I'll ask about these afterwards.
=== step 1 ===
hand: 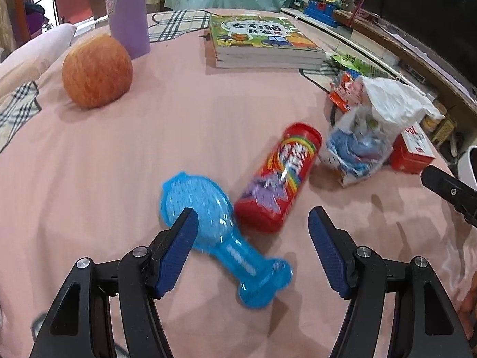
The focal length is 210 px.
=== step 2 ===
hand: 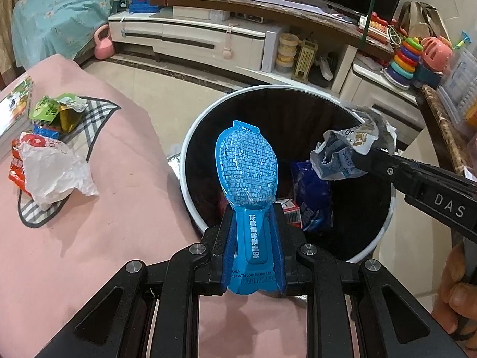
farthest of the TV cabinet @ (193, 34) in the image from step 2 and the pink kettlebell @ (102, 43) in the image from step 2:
the pink kettlebell
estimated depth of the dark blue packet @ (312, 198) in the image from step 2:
9.7 inches
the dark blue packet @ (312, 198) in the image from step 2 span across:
1.9 inches
